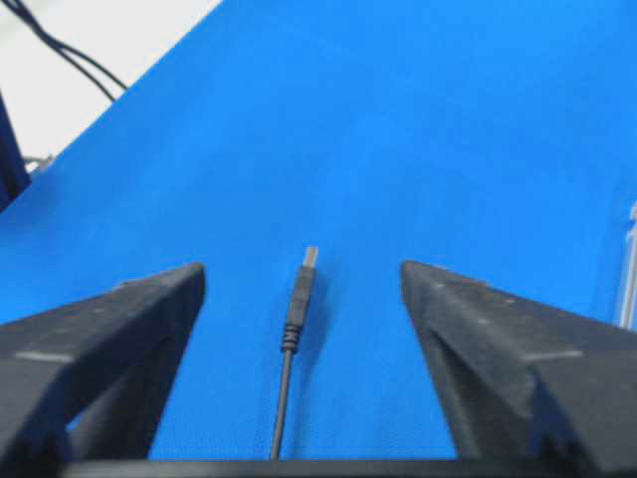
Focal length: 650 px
[request] Camera-wise, the surface at (506, 352) or the surface at (267, 182), which is closer?
[reply] The surface at (506, 352)
[request] Between the surface at (541, 212) and the surface at (267, 182), how far is it?
[reply] 134 mm
[request] what is distance between the surface at (340, 218) and the surface at (572, 215)
[reply] 116 mm
[request] I want to know how far the surface at (528, 391) is from the camera.
[reply] 86 mm
[request] what is distance of the surface at (340, 218) to the camera
[reply] 293 mm
[request] Need depth of the surface at (541, 212) from the camera.
[reply] 314 mm
